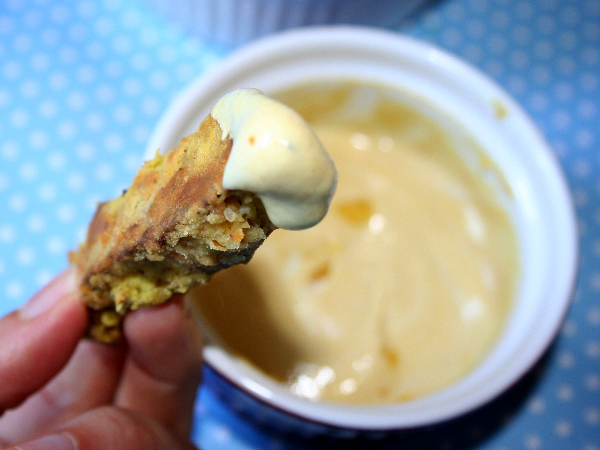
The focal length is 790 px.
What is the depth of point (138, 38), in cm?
21.9
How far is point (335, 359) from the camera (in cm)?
17.9
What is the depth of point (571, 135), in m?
0.21
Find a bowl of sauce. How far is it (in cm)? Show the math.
Location: (389, 239)
Endpoints: (375, 429), (406, 38)
Size in pixels = sqrt((406 - 375)^2 + (429 - 38)^2) = 392 px
Real size: about 9.0 cm
Depth = focal length * real size / size in pixels = 790 * 9.0 / 392 = 18.1 cm
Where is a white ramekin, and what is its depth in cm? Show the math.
Location: (496, 141)
Endpoints: (305, 31), (524, 370)
Size in pixels = sqrt((524 - 305)^2 + (370 - 31)^2) = 404 px
Real size: about 8.8 cm
Depth = focal length * real size / size in pixels = 790 * 8.8 / 404 = 17.2 cm
